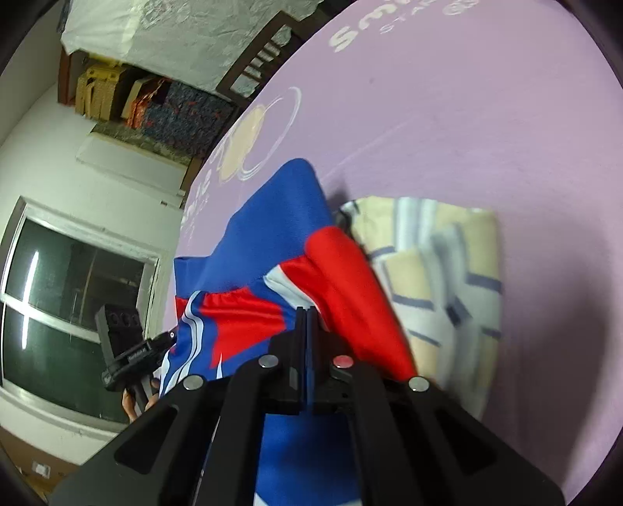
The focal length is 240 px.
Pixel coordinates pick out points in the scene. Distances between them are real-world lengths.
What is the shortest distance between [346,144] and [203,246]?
292mm

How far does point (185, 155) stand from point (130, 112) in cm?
55.3

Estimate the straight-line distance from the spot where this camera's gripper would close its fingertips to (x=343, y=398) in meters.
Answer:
0.06

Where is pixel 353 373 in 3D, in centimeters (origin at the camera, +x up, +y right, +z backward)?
(-3.8, 1.5, -7.1)

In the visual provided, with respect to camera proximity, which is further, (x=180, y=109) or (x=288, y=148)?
(x=180, y=109)

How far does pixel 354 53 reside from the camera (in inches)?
7.36

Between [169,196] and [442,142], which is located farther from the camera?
[169,196]

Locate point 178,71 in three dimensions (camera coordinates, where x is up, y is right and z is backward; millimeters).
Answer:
(805, -559, -697)

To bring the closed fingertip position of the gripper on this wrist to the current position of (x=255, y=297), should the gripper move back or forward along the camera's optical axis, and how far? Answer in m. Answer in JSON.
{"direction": "forward", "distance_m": 0.032}

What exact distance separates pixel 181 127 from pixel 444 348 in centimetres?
164.1

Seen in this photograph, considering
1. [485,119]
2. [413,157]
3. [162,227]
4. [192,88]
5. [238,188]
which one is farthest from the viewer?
[162,227]

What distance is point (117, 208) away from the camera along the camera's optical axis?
1124 mm

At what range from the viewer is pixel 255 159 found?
0.28 meters

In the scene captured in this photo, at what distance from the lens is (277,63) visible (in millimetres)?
622

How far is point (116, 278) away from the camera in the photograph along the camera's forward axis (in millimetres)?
1155

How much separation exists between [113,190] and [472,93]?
66.63 inches

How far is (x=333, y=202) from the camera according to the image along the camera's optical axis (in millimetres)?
148

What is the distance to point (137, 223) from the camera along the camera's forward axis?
1210mm

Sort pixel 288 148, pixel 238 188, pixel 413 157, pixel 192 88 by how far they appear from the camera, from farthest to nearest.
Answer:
pixel 192 88 > pixel 238 188 > pixel 288 148 > pixel 413 157

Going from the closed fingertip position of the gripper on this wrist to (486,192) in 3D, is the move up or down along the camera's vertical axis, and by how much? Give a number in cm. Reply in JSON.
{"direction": "up", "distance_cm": 6.2}

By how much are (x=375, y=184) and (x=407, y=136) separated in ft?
0.12

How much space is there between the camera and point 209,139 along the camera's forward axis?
51.29 inches

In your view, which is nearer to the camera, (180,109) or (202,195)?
(202,195)

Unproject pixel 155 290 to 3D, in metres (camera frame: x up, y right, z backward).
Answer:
(-0.199, -0.903, -1.224)

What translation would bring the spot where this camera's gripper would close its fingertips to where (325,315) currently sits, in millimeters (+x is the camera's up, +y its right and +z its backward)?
(9, 7, 19)

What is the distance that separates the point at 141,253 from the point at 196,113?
0.90 meters

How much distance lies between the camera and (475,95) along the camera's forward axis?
0.08 metres
